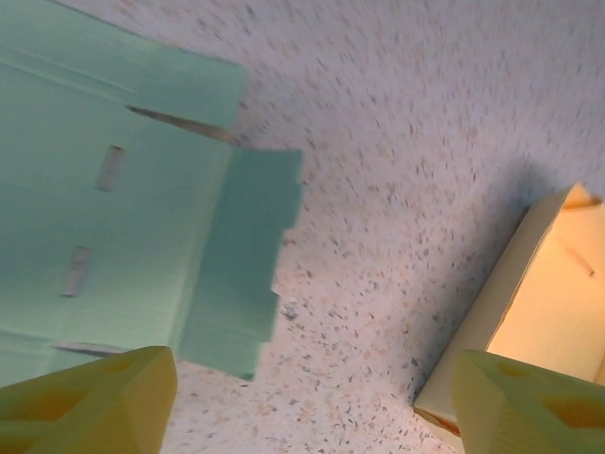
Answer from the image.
1. Which sits in front relative to the camera, the spot at pixel (247, 344) or the spot at pixel (483, 360)?
The spot at pixel (483, 360), it seems.
2. I'd like the distance from the camera to the spot at pixel (163, 173). [cm]
Close to 17.6 centimetres.
3. The spot at pixel (492, 70) further away than the spot at pixel (233, 114)? (Y/N)
Y
4. Please tell me the depth of the spot at pixel (318, 292) as seen from the camera. [cm]
The spot at pixel (318, 292) sits about 19.2 centimetres away.
5. From the camera, how far is the spot at pixel (362, 272) in cm?
That's 20.1 centimetres.
